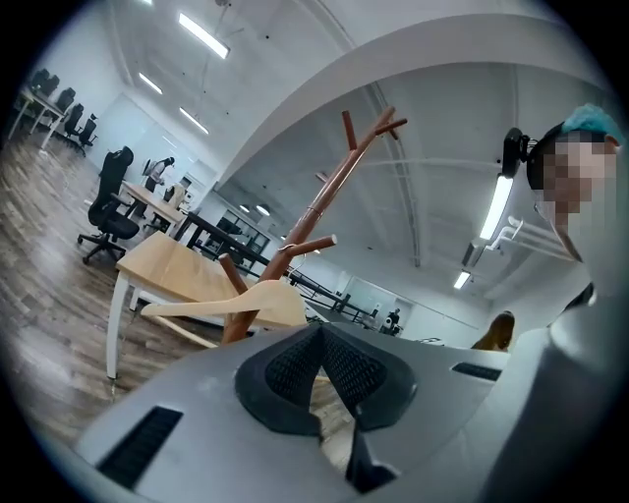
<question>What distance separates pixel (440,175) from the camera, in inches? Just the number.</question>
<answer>69</answer>
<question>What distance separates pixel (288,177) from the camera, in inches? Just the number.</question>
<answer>155</answer>
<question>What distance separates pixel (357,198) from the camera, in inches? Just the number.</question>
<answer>137</answer>
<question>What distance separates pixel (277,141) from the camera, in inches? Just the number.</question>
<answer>113</answer>
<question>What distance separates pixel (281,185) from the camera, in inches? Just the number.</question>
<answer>173</answer>
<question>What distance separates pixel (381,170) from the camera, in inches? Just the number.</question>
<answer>94</answer>
